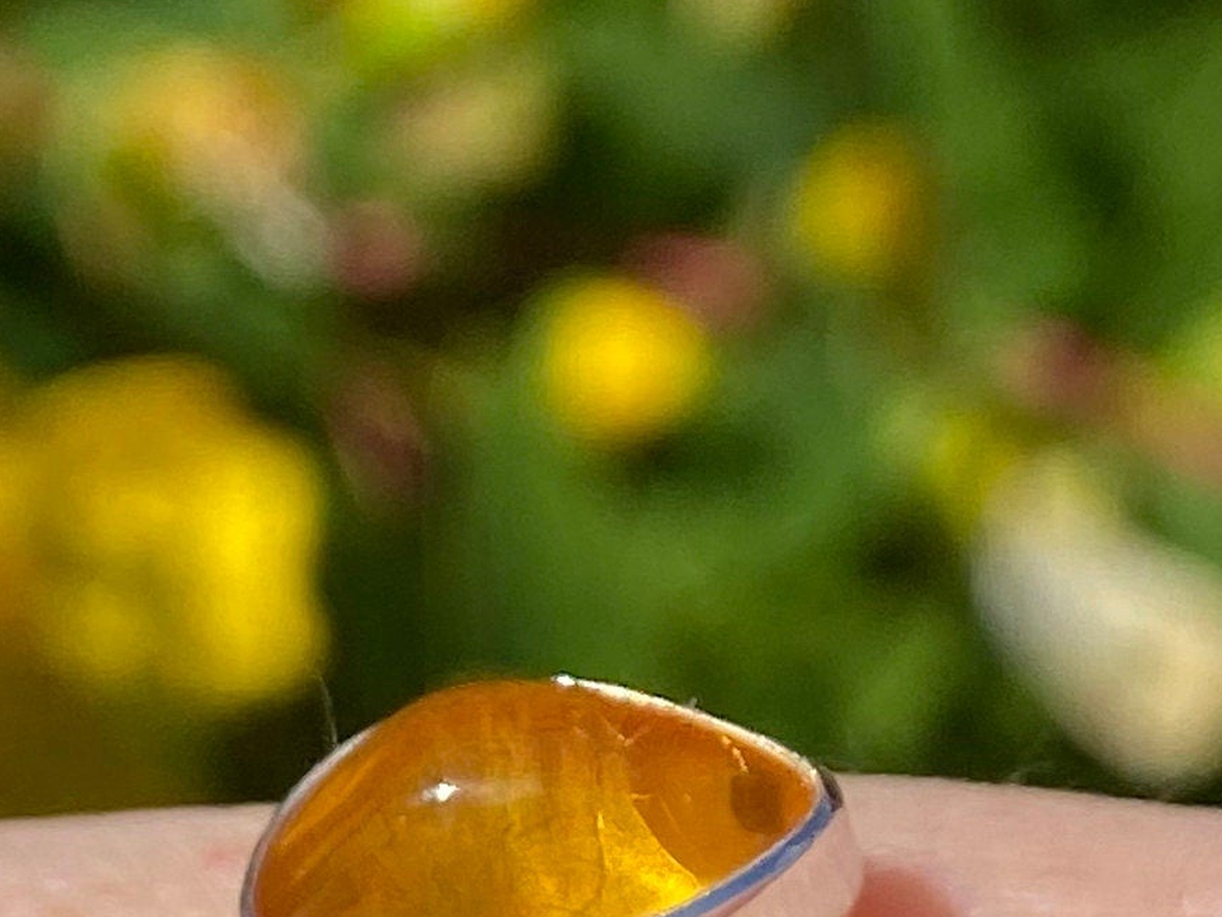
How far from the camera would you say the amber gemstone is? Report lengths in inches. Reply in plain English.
The amber gemstone appears at a camera distance of 5.1in.
